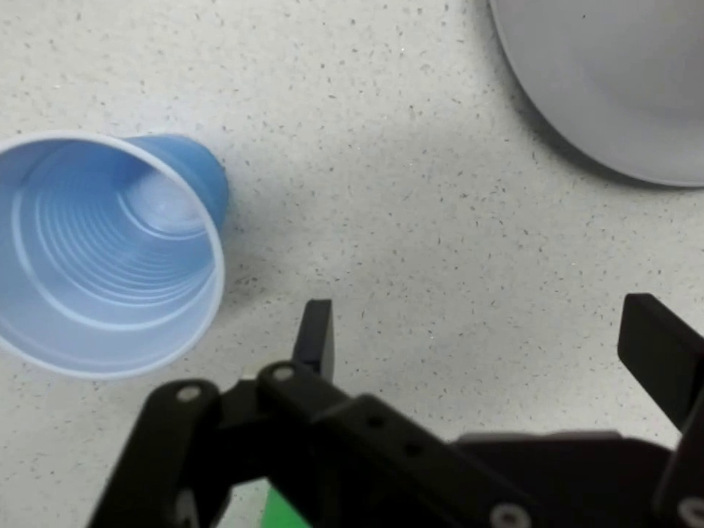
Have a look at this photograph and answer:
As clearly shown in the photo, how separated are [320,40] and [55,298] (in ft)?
0.57

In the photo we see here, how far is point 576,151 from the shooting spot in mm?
300

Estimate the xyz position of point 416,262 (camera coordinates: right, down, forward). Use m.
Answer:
(0.039, -0.001, 0.322)

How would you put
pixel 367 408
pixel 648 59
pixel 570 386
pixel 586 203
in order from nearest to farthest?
1. pixel 367 408
2. pixel 648 59
3. pixel 586 203
4. pixel 570 386

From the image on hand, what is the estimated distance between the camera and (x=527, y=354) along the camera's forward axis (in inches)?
13.82

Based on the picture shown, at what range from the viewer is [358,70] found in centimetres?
27.9

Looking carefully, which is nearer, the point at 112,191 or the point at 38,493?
the point at 112,191

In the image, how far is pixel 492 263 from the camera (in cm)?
32.5

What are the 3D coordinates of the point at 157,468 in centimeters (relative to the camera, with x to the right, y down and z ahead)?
(-3.1, 3.3, 8.7)

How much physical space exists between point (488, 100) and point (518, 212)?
68mm

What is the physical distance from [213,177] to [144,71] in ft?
0.22

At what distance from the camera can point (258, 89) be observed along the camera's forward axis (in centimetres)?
28.1

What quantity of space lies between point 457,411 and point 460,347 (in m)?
0.05

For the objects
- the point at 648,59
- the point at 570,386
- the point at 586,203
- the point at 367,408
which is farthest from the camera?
the point at 570,386

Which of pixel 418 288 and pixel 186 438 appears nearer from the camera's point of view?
pixel 186 438

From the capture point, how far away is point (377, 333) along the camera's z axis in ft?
1.11

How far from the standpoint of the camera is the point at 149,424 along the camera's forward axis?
9.8cm

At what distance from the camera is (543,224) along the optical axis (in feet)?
1.04

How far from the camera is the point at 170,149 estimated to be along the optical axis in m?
0.23

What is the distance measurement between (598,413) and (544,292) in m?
0.11

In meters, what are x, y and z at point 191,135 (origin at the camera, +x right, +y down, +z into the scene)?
(-0.085, -0.069, 0.289)

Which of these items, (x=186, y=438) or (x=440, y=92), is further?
(x=440, y=92)

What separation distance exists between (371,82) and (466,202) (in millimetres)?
87
